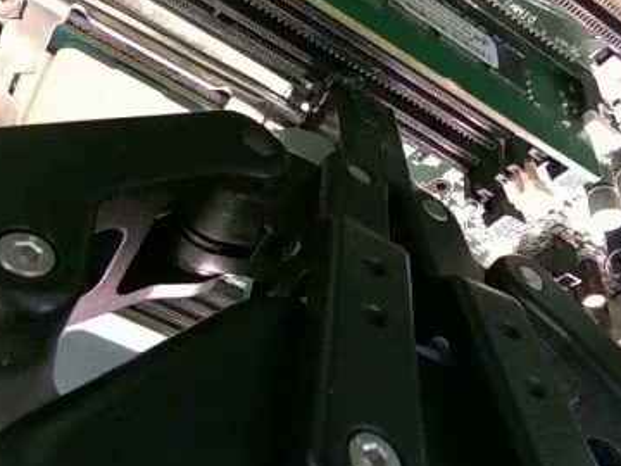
* **the spot at pixel (x=351, y=451)–the spot at pixel (x=207, y=142) distance (cm):** 5.7
* **depth at the spot at pixel (x=213, y=389) (cm):** 7.4
* **range to the spot at pixel (x=81, y=428) (cm):** 6.4
* **the spot at pixel (x=207, y=142) camera distance (cm):** 10.8
* **depth reading for the spot at pixel (x=242, y=121) (cm):** 11.7
* **the spot at pixel (x=90, y=456) distance from viewpoint (cm):** 6.2
* **camera range to the spot at pixel (x=33, y=304) (cm):** 7.1
